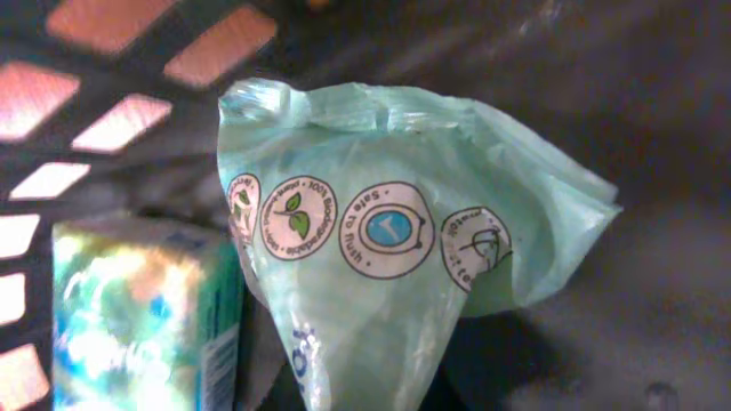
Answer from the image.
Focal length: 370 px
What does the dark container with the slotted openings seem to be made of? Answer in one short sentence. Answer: It seems to be made of plastic.
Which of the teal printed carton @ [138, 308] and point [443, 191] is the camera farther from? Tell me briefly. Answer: The teal printed carton @ [138, 308].
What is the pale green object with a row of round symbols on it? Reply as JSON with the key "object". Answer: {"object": "plastic pack"}
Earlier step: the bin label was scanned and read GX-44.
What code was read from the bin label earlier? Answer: GX-44
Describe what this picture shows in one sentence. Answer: A pale green plastic pack with round printed symbols is held up in front of a dark container with slotted openings, with a shiny colourful package at the lower left.
